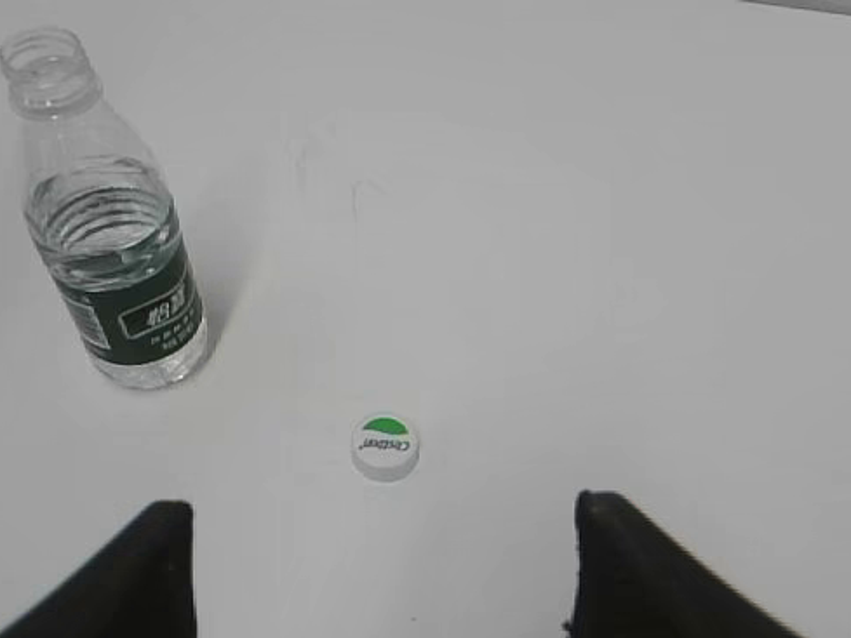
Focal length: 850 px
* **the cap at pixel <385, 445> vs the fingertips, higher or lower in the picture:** Higher.
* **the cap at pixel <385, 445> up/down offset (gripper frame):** 11.6 cm down.
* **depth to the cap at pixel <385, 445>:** 39.4 cm.
